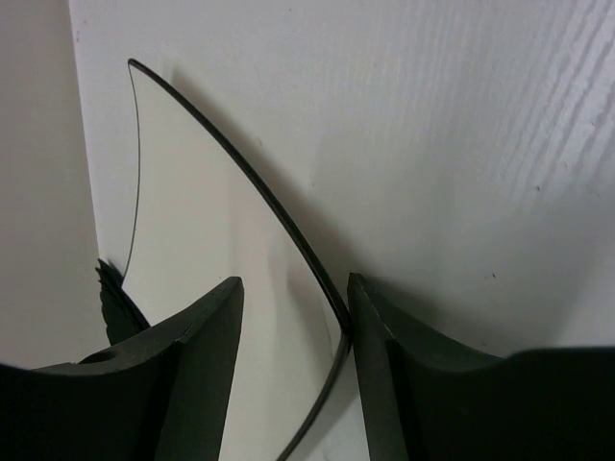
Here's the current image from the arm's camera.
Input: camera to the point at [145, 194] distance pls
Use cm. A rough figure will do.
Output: 34 centimeters
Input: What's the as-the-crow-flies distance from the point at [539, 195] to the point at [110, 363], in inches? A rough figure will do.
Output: 4 inches
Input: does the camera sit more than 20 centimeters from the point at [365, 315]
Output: no
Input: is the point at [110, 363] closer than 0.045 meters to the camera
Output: no
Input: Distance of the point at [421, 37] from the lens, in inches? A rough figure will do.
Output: 4 inches
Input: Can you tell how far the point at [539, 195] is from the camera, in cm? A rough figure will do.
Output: 10 centimeters
